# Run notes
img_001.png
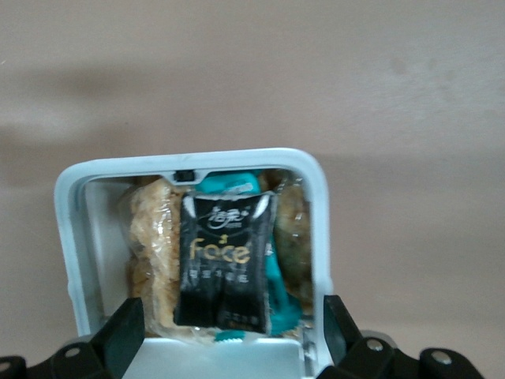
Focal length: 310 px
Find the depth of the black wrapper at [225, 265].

163 mm.

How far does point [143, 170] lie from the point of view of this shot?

160 mm.

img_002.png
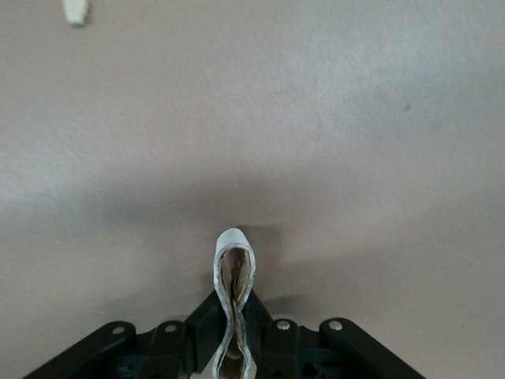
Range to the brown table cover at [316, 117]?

139 mm.

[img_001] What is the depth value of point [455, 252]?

276 mm.

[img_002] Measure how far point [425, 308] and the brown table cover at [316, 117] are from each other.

110 mm.

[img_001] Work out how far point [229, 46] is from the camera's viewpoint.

262 mm.

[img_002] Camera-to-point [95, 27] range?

134 mm.

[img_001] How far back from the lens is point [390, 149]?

266 mm.

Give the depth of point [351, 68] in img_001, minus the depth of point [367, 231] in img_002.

112 mm.

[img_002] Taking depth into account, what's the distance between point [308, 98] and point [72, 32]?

109 mm.

